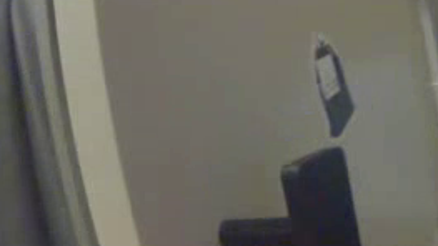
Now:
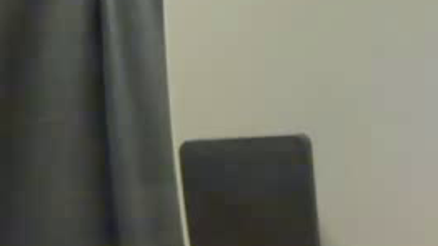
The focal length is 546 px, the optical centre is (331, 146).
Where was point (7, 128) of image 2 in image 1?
out of view
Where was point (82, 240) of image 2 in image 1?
out of view
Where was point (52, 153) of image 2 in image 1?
out of view
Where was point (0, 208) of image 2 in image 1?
out of view
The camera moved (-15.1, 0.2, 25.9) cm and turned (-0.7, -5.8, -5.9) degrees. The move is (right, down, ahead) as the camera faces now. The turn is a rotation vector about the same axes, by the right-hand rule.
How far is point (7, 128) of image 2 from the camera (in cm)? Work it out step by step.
Same point in image 1: out of view, so can't triangulate
Depth ≈ 71.1 cm
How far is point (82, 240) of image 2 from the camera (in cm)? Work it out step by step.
Same point in image 1: out of view, so can't triangulate
Depth ≈ 79.7 cm
